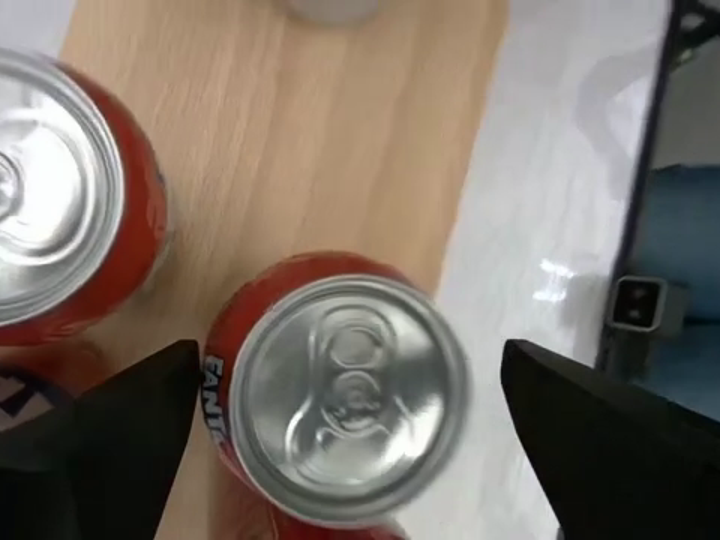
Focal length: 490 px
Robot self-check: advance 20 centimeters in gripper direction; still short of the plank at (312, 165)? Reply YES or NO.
NO
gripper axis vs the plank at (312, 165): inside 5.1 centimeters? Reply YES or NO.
YES
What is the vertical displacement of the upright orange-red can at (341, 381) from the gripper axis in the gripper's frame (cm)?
0.3 down
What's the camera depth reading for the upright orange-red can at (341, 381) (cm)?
10.6
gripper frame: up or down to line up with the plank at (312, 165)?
up
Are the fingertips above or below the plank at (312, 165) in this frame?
below
